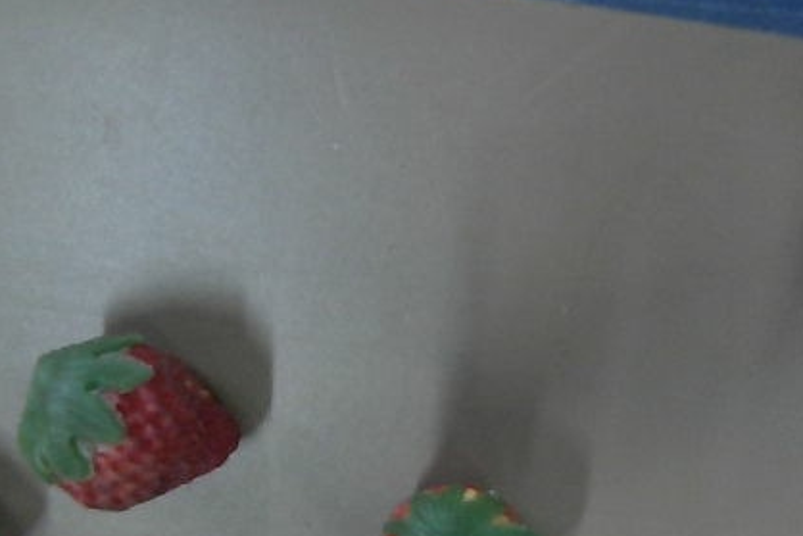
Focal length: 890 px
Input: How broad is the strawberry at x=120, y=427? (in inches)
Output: Roughly 1.2 inches.
